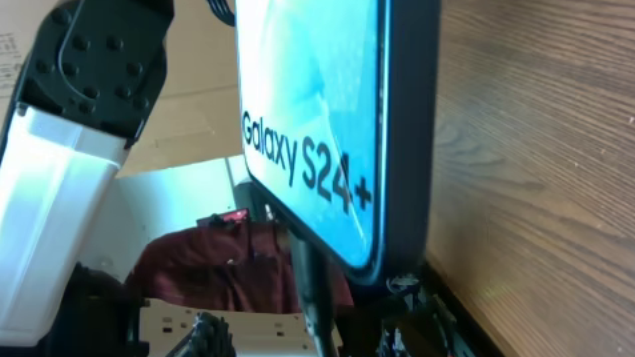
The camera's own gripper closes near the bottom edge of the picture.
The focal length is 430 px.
In the plane at right angles to the fingers, the tool must move to align with the phone by 0.00m to the right and 0.07m up.
